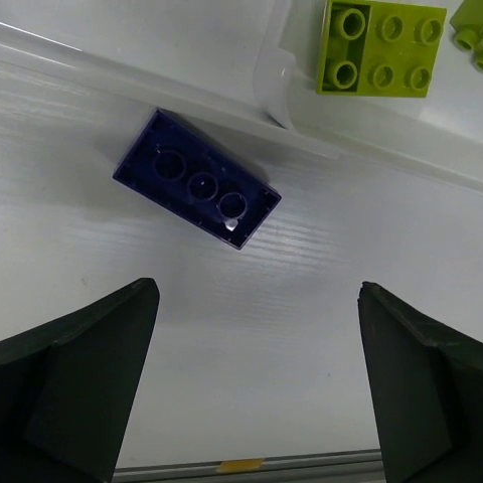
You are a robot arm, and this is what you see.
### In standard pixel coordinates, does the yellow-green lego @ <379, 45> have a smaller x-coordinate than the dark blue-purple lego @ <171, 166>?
no

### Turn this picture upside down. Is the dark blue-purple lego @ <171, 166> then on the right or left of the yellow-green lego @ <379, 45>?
right

